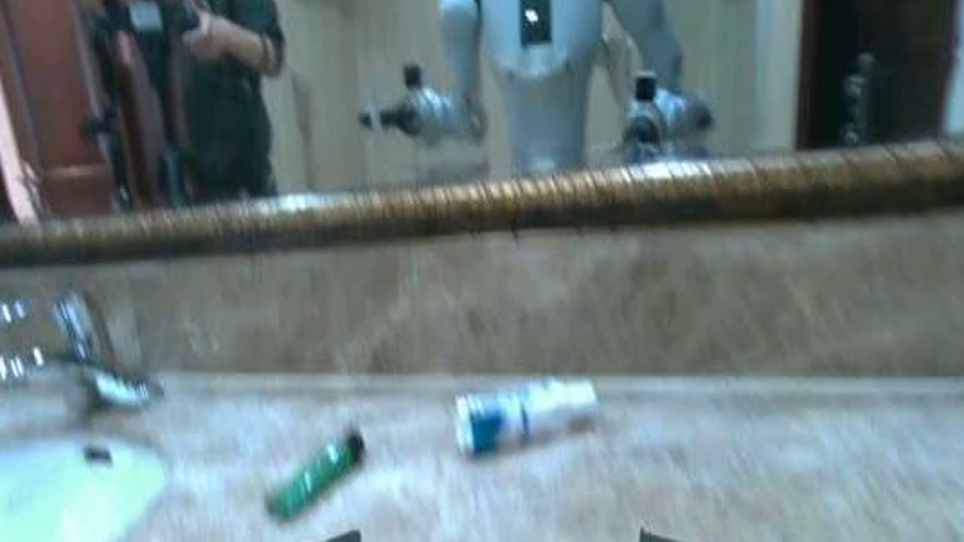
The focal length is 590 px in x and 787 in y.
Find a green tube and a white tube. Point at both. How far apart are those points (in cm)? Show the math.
Green tube: pixel (315, 476), depth ≈ 53.6 cm
White tube: pixel (524, 413), depth ≈ 56.2 cm
Difference across the image ≈ 19.7 cm
Depth difference = 56.2 - 53.6 = 2.6 cm
Straight-line distance = √(difference across the image² + depth difference²) = √(19.7² + 2.6²) = 19.9 cm
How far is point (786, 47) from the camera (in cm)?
164.2
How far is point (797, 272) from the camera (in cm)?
59.0
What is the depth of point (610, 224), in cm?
62.8
